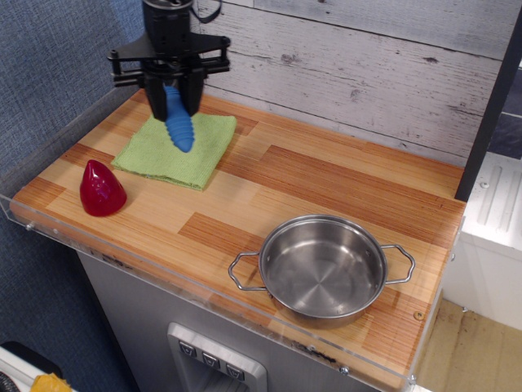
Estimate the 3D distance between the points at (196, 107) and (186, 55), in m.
0.06
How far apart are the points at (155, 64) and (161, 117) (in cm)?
4.6
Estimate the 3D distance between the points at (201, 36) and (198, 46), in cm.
1.6
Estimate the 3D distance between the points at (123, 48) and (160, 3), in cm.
5.6
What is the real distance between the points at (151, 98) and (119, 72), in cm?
3.3
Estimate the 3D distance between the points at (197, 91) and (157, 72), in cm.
3.9
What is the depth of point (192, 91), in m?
0.43
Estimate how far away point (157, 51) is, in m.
0.40
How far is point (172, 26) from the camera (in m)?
0.38
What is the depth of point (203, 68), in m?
0.42
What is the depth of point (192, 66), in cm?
42.2
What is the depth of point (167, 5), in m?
0.36
